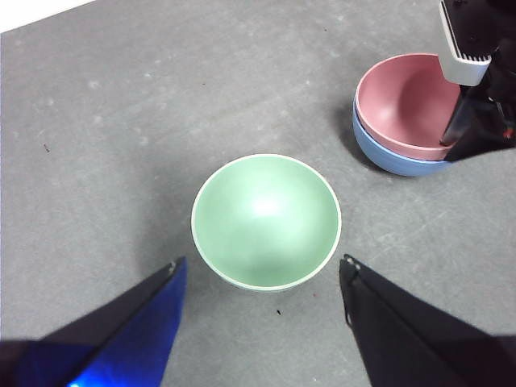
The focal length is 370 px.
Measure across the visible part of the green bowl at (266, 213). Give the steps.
Physical size ≈ 14.9 cm
Opposite edges: (192, 222), (340, 222)
Size in the image = 340 − 192 = 148 px
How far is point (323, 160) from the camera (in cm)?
49.2
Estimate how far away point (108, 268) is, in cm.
42.1
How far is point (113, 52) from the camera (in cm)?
60.1
